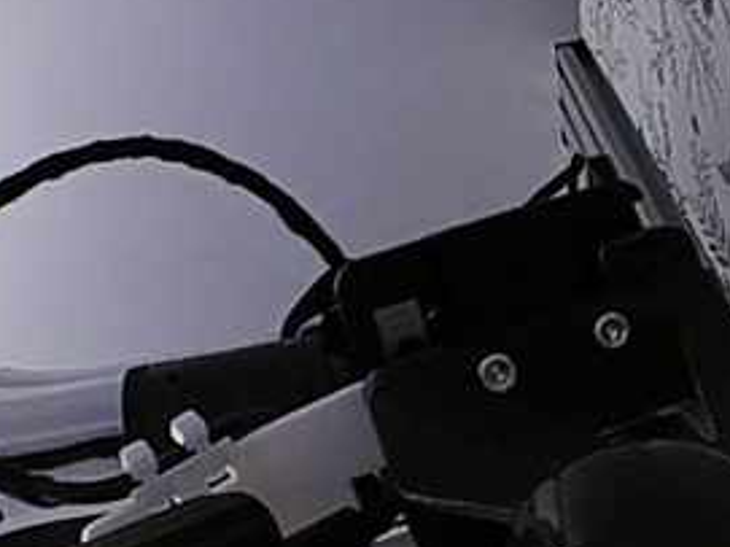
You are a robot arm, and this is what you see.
1. Of the spot at (25, 419) and the spot at (265, 47), which has the smaller depth?
the spot at (25, 419)
2. How much distance lies between the spot at (507, 413) and the spot at (25, 419), point to point in cm? Roughly is fine. Don't use digits.
twenty-four centimetres
3. Estimate, in the real 3D scene, the distance from the spot at (6, 295) to the spot at (265, 47). I need it in cm. Roughly is fine. Don't use digits.
thirty-one centimetres
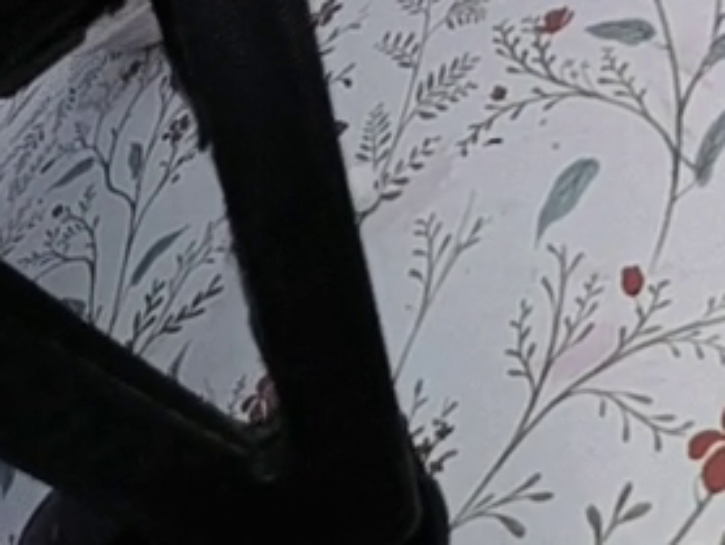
4. How much distance lies between the spot at (551, 228) and the spot at (676, 204), point to point in cm? Roughly is fine. Don't use digits.
three centimetres
5. Estimate, in the real 3D scene, the distance from the spot at (718, 170) to the spot at (611, 295). I need it in cm. Roughly is fine. Don't use digits.
four centimetres
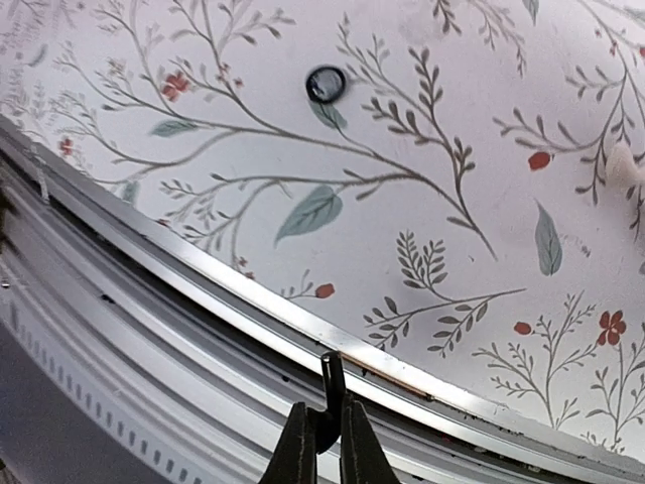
6. How much distance lies between the spot at (245, 217) and the spot at (337, 318), point to point in cm? Roughly is fine. Don't use digits.
six centimetres
7. Estimate, in the real 3D scene, the distance from the spot at (51, 397) to the spot at (142, 188). I need it in cm. Roughly is fine. Don't use digits.
twenty-two centimetres
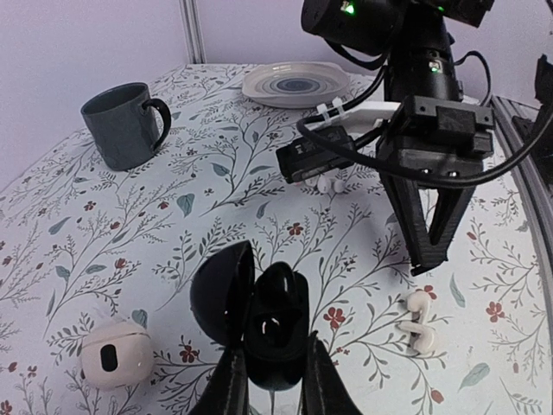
8. How much distance lies between the spot at (487, 111) and the spot at (329, 350), point to point in cm? Roughly is fine. Don't use digits.
eighteen centimetres
9. Estimate, in the real 3D scene, the distance from the spot at (137, 224) to the spot at (294, 356). I need it in cm. Roughly is fine. Don't use digits.
twenty-four centimetres
